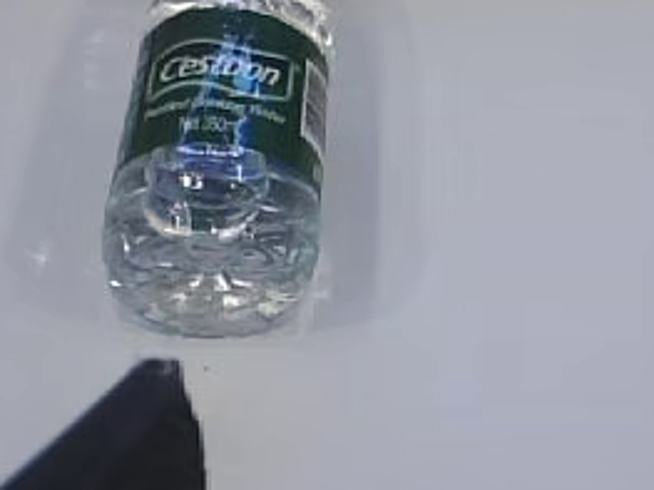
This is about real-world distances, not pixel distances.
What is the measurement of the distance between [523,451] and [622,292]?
0.208ft

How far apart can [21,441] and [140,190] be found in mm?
78

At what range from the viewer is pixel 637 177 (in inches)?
15.93

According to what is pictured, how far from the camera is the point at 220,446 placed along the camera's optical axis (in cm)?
35.7

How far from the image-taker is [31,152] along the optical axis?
41.6 centimetres

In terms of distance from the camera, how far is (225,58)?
0.36 metres

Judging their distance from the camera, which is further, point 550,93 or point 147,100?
point 550,93

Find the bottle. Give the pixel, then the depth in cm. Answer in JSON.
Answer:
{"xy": [222, 140], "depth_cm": 34.5}

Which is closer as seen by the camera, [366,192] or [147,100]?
[147,100]

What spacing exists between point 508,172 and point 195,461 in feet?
0.98

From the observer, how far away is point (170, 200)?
1.116 feet

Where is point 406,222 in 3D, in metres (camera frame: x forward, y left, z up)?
(0.397, -0.026, 0.007)

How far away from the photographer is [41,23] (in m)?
0.45

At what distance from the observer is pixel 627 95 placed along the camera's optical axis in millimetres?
425

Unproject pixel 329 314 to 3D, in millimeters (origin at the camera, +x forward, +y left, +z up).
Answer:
(379, -1, -21)

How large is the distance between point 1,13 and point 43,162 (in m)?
0.07

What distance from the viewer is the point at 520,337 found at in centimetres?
37.3

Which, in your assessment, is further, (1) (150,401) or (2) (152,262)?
(2) (152,262)
